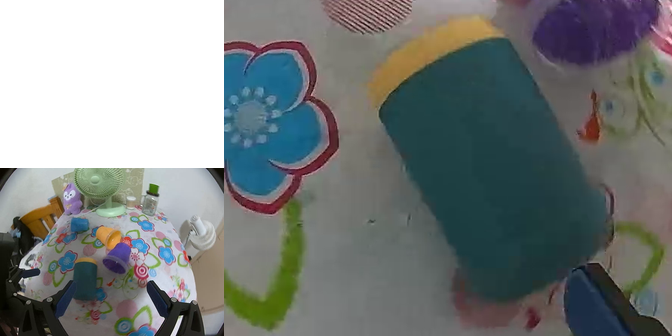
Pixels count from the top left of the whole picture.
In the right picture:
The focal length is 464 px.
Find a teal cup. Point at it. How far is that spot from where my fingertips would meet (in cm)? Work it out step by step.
Where the fingertips would meet: pixel (379, 250), depth ≈ 13.1 cm
Teal cup: pixel (482, 163), depth ≈ 16.9 cm
Forward = object depth - fingertip depth = 16.9 - 13.1 = 3.8 cm
Right of the fingertips ≈ 3.8 cm
Down from the fingertips ≈ -2.2 cm
Total distance = √(forward² + right² + down²) = √(3.8² + 3.8² + (-2.2)²) = 5.8 cm
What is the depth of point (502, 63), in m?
0.18
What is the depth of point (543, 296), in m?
0.20
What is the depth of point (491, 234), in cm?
16.4
